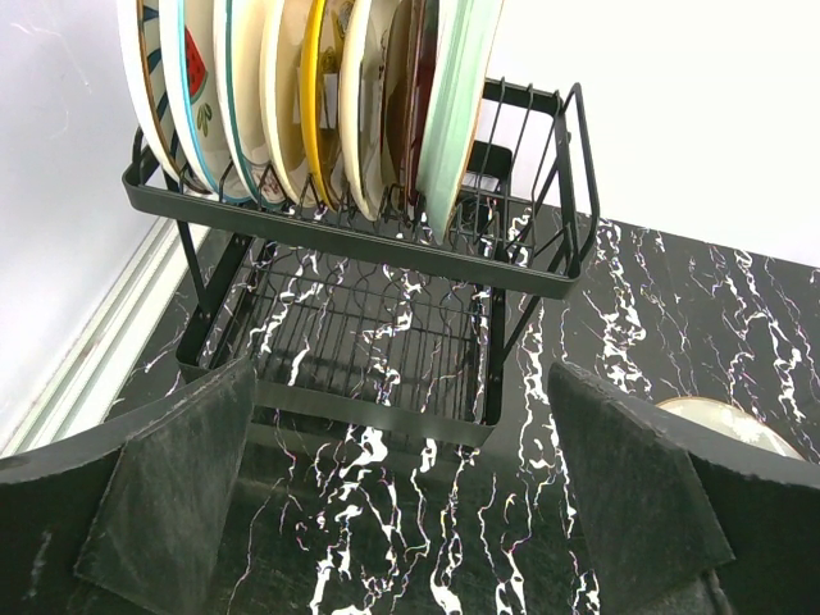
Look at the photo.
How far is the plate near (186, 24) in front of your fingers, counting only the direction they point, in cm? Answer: roughly 15.5 cm
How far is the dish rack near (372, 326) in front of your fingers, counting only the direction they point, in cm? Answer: roughly 25.9 cm
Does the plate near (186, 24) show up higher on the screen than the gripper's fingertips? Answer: yes
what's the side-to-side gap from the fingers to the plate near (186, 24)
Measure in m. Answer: left: 0.099 m
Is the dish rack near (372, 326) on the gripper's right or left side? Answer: left
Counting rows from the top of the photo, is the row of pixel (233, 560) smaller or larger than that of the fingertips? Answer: larger
